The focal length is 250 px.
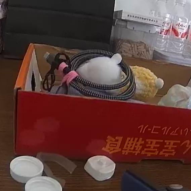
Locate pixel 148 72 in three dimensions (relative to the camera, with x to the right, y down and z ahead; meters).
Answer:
(0.078, -0.034, 0.364)

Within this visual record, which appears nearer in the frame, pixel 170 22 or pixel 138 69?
pixel 138 69

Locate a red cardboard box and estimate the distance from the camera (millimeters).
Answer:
(127, 134), 243 millimeters

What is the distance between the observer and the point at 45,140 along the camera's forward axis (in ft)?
0.76

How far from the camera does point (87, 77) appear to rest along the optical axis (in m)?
0.30

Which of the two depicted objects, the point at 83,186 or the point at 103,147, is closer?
the point at 83,186

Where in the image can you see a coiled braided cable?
(96,80)

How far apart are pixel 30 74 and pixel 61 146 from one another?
111 mm

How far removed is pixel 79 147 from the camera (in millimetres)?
240

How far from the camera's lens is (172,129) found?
0.820 feet

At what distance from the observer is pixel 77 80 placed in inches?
11.25

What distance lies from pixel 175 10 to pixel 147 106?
1.875ft

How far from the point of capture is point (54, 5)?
1.858 ft

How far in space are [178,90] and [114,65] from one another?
0.09 meters

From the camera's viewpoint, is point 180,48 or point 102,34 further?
point 180,48

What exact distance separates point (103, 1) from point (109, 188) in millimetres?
471

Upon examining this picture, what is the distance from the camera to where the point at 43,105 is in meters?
0.22

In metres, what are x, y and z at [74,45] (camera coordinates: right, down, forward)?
(-0.048, -0.122, 0.603)

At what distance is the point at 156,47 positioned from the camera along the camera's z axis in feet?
2.31
